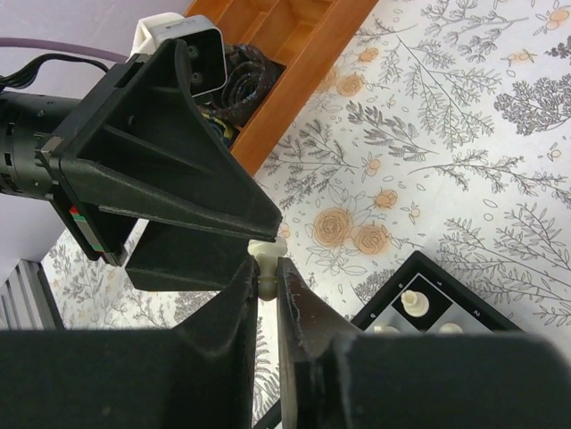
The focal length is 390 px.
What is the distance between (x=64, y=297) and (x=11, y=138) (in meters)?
0.43

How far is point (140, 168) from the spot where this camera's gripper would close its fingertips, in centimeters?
6.6

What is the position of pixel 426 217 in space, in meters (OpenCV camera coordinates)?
(0.117, 0.003, 0.326)

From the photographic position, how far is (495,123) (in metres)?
0.33

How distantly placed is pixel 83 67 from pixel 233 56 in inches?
9.95

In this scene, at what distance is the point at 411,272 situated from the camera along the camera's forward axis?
0.983 ft

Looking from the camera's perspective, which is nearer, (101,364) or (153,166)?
(101,364)

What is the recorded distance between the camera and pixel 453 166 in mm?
330

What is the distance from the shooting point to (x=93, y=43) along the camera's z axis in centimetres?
53.0

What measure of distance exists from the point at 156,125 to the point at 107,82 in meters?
0.03

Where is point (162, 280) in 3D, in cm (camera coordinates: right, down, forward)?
(-6.0, 3.2, 18.6)

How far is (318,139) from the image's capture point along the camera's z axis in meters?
0.41

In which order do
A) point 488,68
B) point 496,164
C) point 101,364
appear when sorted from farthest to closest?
point 488,68
point 496,164
point 101,364

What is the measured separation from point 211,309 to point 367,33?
0.42m

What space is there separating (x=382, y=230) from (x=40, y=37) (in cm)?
49.5

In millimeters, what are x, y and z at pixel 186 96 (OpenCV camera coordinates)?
(-45, -54, 176)

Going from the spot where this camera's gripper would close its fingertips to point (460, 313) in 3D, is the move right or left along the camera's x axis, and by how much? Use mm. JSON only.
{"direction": "right", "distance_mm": 129}

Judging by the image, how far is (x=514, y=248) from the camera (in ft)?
0.94

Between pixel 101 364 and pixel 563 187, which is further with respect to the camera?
pixel 563 187

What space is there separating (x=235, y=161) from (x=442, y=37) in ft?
1.05

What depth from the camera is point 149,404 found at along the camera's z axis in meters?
0.03

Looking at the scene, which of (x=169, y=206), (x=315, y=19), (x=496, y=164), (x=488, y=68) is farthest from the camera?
(x=315, y=19)

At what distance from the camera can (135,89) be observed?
0.17 metres

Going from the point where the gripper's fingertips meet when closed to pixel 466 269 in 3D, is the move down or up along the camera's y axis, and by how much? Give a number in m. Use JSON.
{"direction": "down", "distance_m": 0.022}

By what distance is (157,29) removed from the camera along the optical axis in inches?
8.73

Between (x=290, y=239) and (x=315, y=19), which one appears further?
(x=315, y=19)

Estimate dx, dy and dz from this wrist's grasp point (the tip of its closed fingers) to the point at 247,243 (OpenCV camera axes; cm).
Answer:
(-1.3, -0.6, 4.3)
